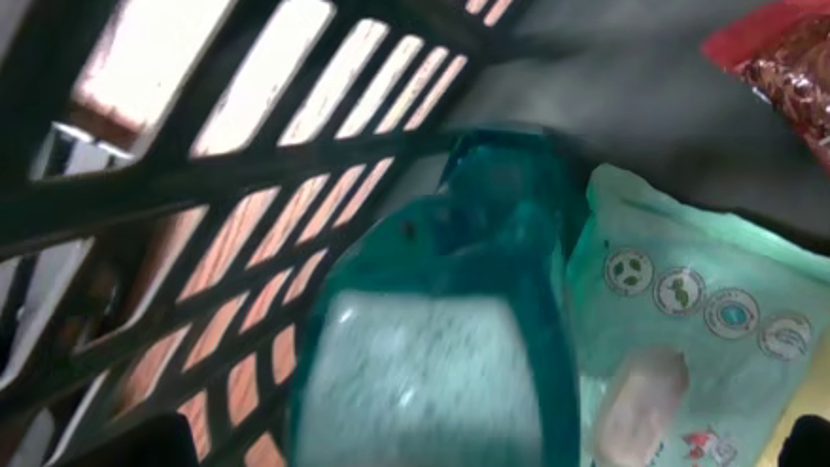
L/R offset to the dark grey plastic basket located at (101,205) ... Left: 4.1 cm.
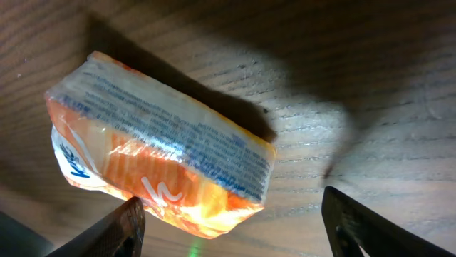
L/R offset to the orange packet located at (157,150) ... Left: 2.1 cm.
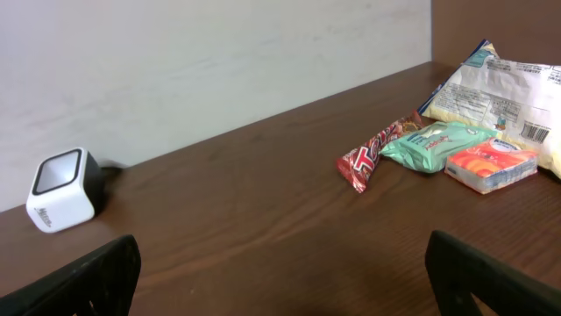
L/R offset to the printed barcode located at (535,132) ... Right: 27.4 cm.
